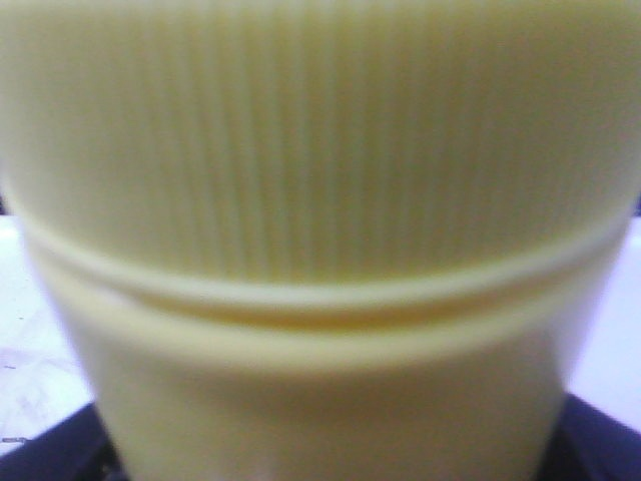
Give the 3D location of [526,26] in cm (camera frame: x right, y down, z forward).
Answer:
(2.5, -2.4, 5.9)

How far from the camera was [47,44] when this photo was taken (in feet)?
0.202

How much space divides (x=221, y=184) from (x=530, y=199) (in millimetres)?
46

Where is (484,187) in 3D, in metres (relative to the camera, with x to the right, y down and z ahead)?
(0.023, -0.006, 0.068)

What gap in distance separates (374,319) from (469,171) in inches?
0.93

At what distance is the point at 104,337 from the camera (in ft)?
0.222

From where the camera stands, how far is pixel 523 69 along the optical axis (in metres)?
0.061

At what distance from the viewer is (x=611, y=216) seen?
0.095m

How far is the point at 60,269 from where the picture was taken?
8.0 cm

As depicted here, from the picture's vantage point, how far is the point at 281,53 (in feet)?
0.182

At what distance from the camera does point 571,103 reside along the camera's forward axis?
0.069 metres

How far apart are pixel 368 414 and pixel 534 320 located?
0.042 meters

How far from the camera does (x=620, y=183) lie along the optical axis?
90 millimetres

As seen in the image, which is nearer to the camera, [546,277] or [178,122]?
[178,122]

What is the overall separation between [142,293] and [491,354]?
50 mm

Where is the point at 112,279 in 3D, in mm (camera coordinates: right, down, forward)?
(-30, 7, 74)

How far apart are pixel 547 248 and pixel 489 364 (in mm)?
29

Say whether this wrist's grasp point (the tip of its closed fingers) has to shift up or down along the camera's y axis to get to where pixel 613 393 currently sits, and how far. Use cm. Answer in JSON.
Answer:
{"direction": "down", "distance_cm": 3.3}

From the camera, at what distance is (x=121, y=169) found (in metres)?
0.066

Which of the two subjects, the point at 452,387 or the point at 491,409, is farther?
the point at 452,387

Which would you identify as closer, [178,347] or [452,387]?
[178,347]

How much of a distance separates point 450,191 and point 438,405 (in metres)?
0.035

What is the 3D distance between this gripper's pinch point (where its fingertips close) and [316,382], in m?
0.064

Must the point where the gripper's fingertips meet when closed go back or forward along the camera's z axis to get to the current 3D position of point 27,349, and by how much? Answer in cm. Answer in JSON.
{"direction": "forward", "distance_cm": 10.4}

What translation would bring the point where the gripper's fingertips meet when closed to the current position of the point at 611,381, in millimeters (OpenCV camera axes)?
(115, 29, 83)
